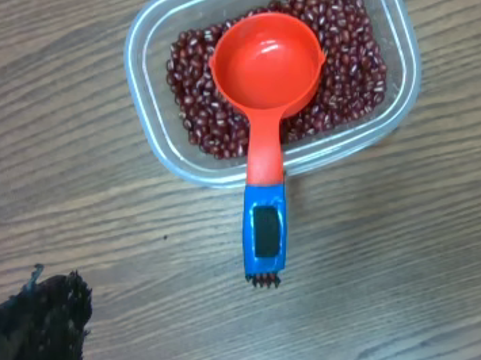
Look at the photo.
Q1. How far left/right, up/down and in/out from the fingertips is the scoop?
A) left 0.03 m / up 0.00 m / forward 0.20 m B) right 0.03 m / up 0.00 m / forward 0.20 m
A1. A

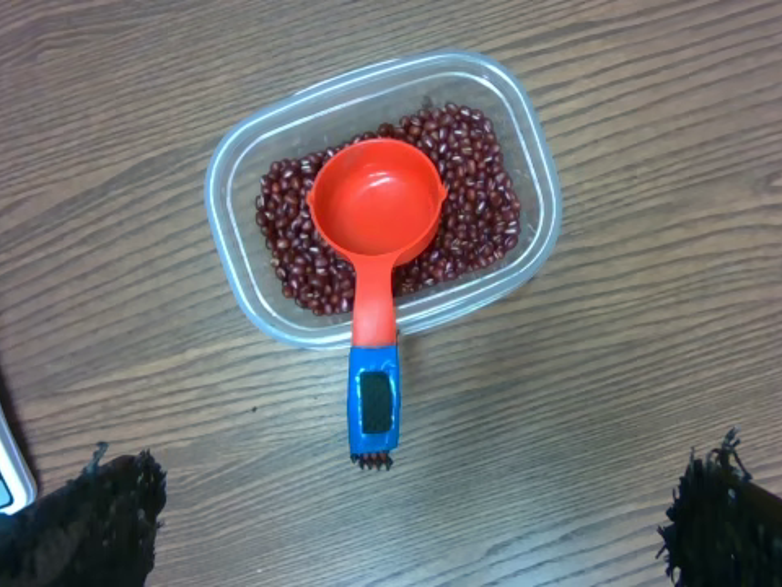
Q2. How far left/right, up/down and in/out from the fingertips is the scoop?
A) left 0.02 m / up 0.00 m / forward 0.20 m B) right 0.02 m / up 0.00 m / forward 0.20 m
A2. A

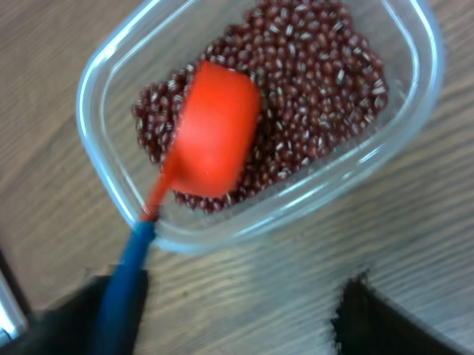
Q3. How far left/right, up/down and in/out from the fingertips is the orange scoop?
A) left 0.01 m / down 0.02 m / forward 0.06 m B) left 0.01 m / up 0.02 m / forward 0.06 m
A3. B

